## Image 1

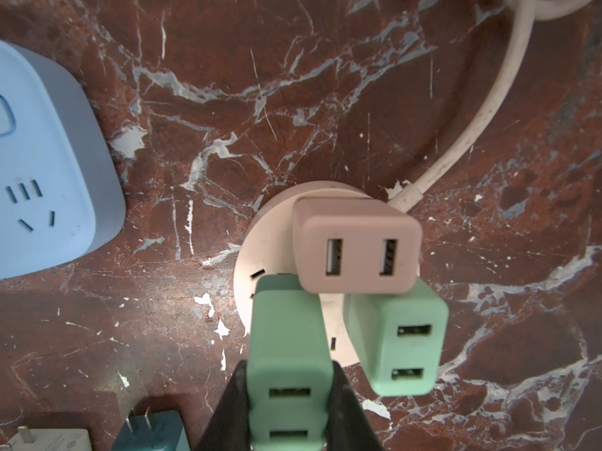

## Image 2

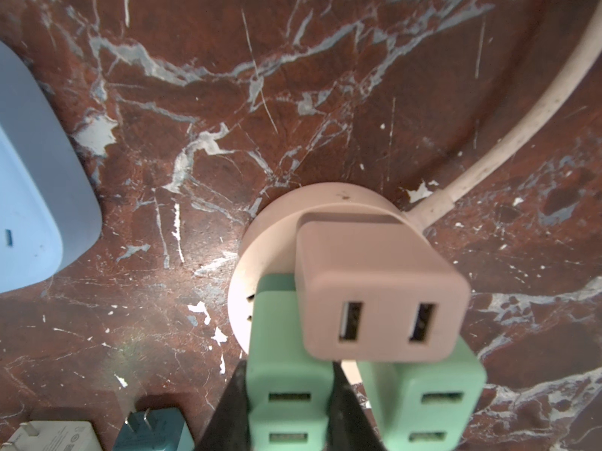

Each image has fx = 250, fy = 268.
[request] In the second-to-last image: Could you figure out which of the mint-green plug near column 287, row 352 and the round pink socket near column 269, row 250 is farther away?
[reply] The round pink socket.
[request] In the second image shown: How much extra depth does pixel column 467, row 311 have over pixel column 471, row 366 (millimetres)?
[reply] Around 88 millimeters.
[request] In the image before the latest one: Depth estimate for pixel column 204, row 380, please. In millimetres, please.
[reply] Around 181 millimeters.
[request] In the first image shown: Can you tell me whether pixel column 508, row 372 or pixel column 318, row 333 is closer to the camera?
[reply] Pixel column 318, row 333.
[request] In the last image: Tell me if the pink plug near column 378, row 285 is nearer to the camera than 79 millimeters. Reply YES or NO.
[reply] YES.
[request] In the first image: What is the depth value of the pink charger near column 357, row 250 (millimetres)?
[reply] Around 84 millimeters.
